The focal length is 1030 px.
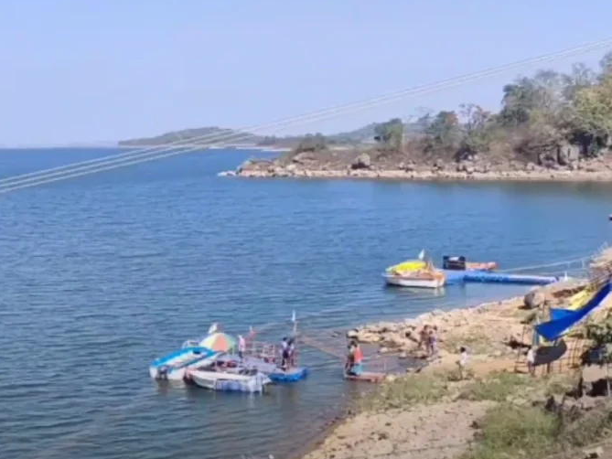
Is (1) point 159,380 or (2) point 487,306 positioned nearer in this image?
(1) point 159,380

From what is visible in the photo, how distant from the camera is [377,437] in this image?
76.3 ft

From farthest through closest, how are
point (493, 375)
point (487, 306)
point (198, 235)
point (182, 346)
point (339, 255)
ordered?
point (198, 235) → point (339, 255) → point (487, 306) → point (182, 346) → point (493, 375)

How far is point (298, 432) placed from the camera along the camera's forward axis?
1035 inches

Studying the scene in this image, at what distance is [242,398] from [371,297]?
719 inches

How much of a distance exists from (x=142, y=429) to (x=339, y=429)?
518cm

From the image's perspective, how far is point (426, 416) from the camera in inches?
941

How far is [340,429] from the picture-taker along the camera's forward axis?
25175 millimetres

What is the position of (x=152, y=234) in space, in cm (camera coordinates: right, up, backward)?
(-1087, -36, -7274)

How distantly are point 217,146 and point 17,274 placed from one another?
25007 mm

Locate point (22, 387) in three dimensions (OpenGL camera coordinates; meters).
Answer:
(-8.34, -4.65, -30.01)

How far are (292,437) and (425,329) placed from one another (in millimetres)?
10606

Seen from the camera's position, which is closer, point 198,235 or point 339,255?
point 339,255

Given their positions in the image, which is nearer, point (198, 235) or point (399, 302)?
point (399, 302)

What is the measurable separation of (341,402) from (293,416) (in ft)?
5.92

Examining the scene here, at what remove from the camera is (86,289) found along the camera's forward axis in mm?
46827

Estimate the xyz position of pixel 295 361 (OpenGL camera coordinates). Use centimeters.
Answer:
(-35, -417, -3261)

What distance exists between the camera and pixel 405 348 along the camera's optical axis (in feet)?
114

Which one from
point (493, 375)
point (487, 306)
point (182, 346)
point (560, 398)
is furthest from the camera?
point (487, 306)

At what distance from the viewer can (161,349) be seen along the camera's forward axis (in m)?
34.8

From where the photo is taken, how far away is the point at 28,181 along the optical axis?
2429cm

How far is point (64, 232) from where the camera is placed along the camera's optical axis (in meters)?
73.8

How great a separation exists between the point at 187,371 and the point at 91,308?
12.7 metres
